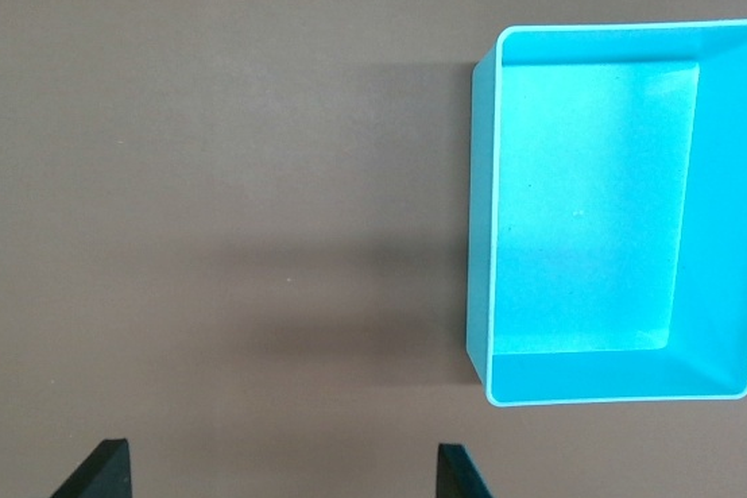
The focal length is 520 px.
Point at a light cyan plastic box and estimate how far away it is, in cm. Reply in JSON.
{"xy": [611, 182], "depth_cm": 52.7}
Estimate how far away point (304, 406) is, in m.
0.57
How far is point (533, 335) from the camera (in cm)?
55.7
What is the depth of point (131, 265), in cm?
54.1
